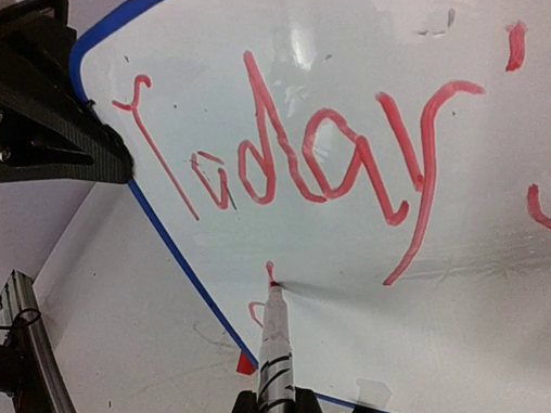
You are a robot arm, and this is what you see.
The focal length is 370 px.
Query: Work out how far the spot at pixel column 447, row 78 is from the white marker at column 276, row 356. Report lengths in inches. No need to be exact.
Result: approx. 3 in
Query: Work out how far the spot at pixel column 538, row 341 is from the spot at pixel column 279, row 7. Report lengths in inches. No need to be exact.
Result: approx. 5 in
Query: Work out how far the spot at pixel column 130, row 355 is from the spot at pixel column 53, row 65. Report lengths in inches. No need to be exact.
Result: approx. 11 in
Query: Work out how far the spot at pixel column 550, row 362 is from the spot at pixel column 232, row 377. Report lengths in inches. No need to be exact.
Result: approx. 9 in
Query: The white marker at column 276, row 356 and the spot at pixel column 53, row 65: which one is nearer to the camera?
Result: the white marker at column 276, row 356
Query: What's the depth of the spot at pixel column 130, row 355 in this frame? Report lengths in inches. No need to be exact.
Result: approx. 13 in
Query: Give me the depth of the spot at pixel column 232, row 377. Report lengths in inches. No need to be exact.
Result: approx. 10 in
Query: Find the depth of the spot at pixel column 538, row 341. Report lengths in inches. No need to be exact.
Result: approx. 4 in
